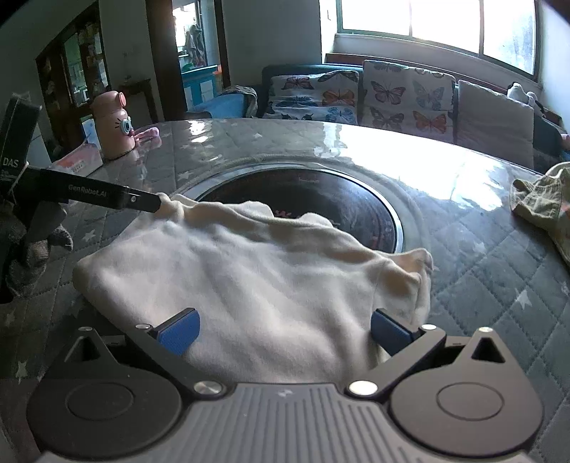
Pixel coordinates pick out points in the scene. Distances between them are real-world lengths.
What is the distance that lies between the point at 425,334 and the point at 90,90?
3.75m

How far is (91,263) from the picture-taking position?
0.19 m

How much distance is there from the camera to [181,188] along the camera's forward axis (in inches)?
13.11

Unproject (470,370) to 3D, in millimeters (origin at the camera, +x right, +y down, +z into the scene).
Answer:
(51, 34, 53)

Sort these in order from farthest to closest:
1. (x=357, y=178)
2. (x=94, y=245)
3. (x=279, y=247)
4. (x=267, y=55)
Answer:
1. (x=267, y=55)
2. (x=357, y=178)
3. (x=94, y=245)
4. (x=279, y=247)

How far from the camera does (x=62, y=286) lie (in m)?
0.21

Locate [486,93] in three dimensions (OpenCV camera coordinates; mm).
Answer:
(1270, -971, 1096)

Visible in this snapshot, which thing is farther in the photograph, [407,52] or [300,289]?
[407,52]

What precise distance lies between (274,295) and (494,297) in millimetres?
190

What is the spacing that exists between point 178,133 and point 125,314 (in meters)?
0.50

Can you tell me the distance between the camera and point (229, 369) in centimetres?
13.1

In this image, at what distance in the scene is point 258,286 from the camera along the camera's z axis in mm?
179

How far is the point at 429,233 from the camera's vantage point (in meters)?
0.24

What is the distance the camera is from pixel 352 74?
1.41 meters

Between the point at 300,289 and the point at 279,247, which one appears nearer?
the point at 300,289

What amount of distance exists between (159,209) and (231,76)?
2.12 m

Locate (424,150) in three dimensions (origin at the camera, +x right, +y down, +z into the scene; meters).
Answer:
(0.245, -0.169, 0.401)

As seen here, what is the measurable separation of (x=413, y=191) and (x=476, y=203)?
0.306ft

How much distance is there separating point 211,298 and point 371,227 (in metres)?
0.17

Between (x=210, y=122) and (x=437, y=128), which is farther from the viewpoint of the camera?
(x=437, y=128)

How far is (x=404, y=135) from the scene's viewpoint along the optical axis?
1.498 ft

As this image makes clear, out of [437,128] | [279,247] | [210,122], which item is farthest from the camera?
[437,128]

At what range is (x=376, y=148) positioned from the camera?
0.40 metres
